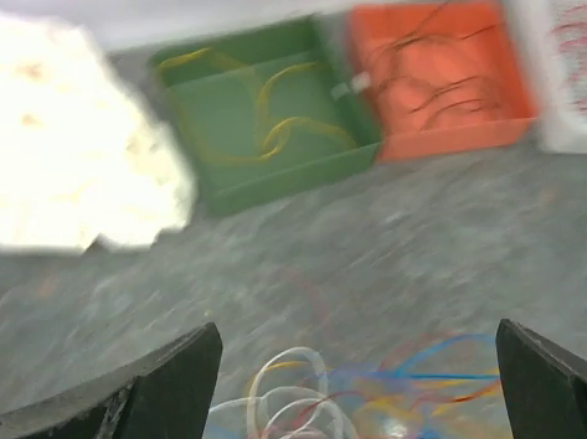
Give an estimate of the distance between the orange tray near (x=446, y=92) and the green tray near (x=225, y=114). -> 28.2 cm
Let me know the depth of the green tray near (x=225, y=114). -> 56.7 cm
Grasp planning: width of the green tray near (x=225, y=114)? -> 20.0 cm
